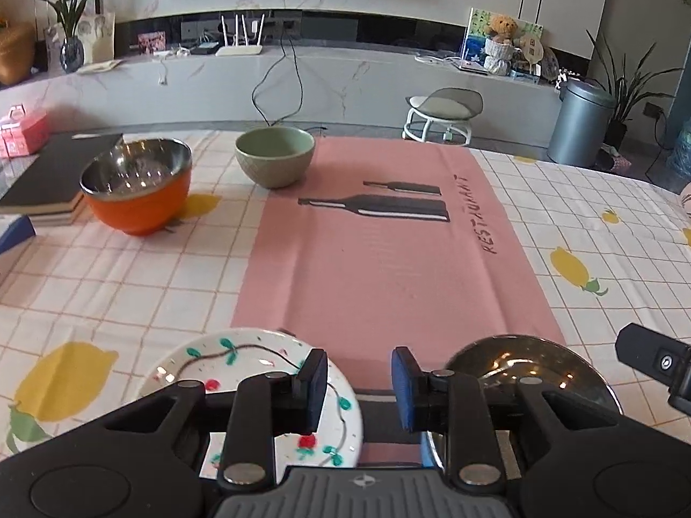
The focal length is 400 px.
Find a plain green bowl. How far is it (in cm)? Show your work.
Location: (276, 164)
Opposite edges: (238, 163), (314, 150)
Apparent span = √((314 - 238)² + (163 - 150)²) = 77 px
Physical span ≈ 8.8 cm
Depth = focal length · physical span / apparent span = 400 · 8.8 / 77 = 45.7 cm
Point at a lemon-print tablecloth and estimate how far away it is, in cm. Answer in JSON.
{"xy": [630, 247], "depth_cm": 46.0}
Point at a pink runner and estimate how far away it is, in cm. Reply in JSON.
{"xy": [388, 258], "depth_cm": 39.0}
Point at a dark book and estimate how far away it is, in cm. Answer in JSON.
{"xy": [53, 175], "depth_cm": 41.7}
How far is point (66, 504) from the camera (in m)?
0.04
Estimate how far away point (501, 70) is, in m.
1.62
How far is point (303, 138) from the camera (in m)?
0.48
